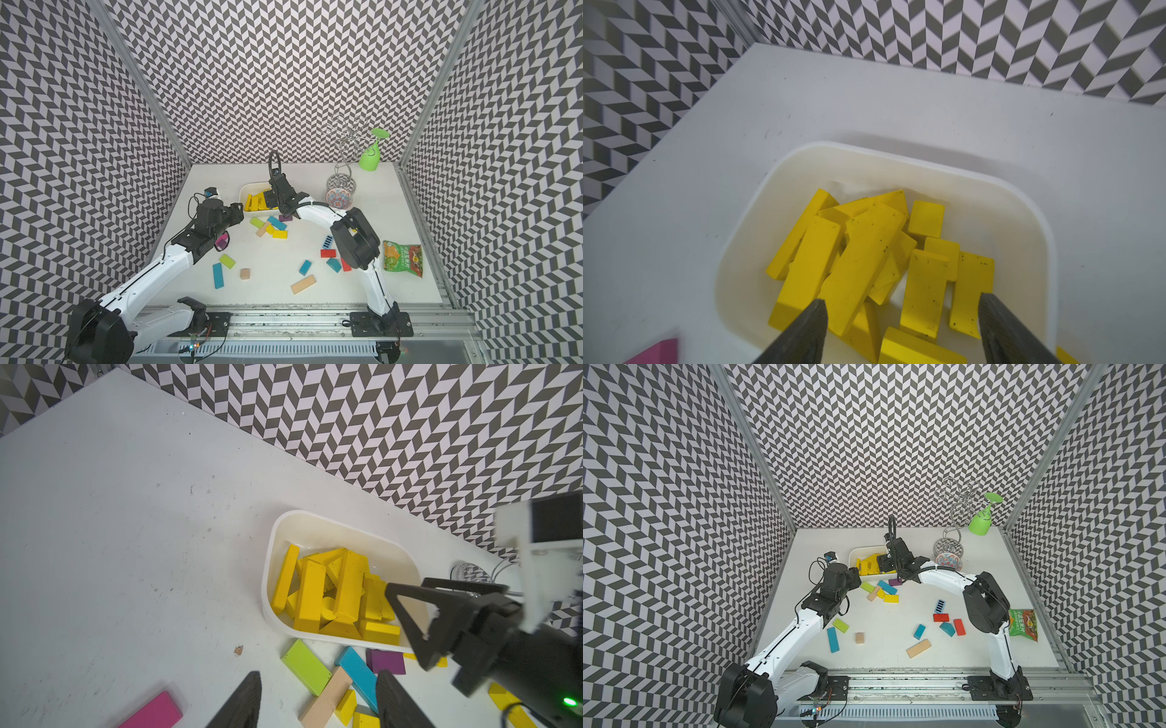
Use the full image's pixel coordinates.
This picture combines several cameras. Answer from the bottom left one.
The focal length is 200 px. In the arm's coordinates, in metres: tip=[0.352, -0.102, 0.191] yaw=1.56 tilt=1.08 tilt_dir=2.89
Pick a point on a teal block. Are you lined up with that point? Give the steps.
Teal block: at (357, 668)
Spot straight below the gripper: (247, 686)
Offset right in the image ≈ 0.144 m
Offset up in the image ≈ 0.022 m
Image right, in the arm's axes = (cos(yaw), sin(yaw)) = (cos(1.56), sin(1.56)) = (0.011, 1.000)
Image up, in the arm's axes = (-sin(yaw), cos(yaw)) = (-1.000, 0.011)
Move = offset right × image right + offset up × image up = 0.144 × (0.011, 1.000) + 0.022 × (-1.000, 0.011) = (-0.020, 0.144) m
Goal = tip + move = (0.352, -0.102) + (-0.020, 0.144) = (0.332, 0.042) m
Length of the move = √((-0.020)² + 0.144²) = 0.145 m
Lined up (within 0.02 m)? 0.145 ≥ 0.02, so no
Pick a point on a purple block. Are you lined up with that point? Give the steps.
Purple block: at (386, 661)
Spot straight below the gripper: (247, 686)
Offset right in the image ≈ 0.195 m
Offset up in the image ≈ 0.030 m
Image right, in the arm's axes = (cos(yaw), sin(yaw)) = (cos(1.56), sin(1.56)) = (0.011, 1.000)
Image up, in the arm's axes = (-sin(yaw), cos(yaw)) = (-1.000, 0.011)
Move = offset right × image right + offset up × image up = 0.195 × (0.011, 1.000) + 0.030 × (-1.000, 0.011) = (-0.028, 0.195) m
Goal = tip + move = (0.352, -0.102) + (-0.028, 0.195) = (0.324, 0.093) m
Length of the move = √((-0.028)² + 0.195²) = 0.197 m
Lined up (within 0.02 m)? 0.197 ≥ 0.02, so no
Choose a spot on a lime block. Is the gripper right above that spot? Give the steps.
Lime block: at (305, 666)
Spot straight below the gripper: (247, 686)
Offset right in the image ≈ 0.067 m
Offset up in the image ≈ 0.021 m
Image right, in the arm's axes = (cos(yaw), sin(yaw)) = (cos(1.56), sin(1.56)) = (0.011, 1.000)
Image up, in the arm's axes = (-sin(yaw), cos(yaw)) = (-1.000, 0.011)
Move = offset right × image right + offset up × image up = 0.067 × (0.011, 1.000) + 0.021 × (-1.000, 0.011) = (-0.020, 0.067) m
Goal = tip + move = (0.352, -0.102) + (-0.020, 0.067) = (0.332, -0.035) m
Length of the move = √((-0.020)² + 0.067²) = 0.070 m
Lined up (within 0.02 m)? 0.070 ≥ 0.02, so no
